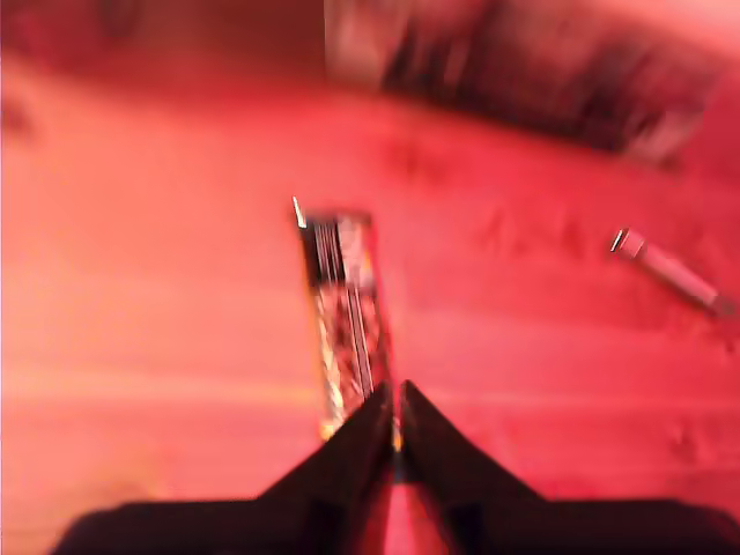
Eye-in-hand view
Between the surface at (138, 450) and the surface at (630, 352), the one lying at greater depth is the surface at (630, 352).
The segment joining the surface at (273, 272) and the surface at (254, 516) has a length of 24.7 centimeters.
The distance from the camera to the surface at (220, 491) comes out to 23.6 centimeters.
From the camera, the surface at (273, 272) is more distant than the surface at (254, 516) by 23.9 centimeters.
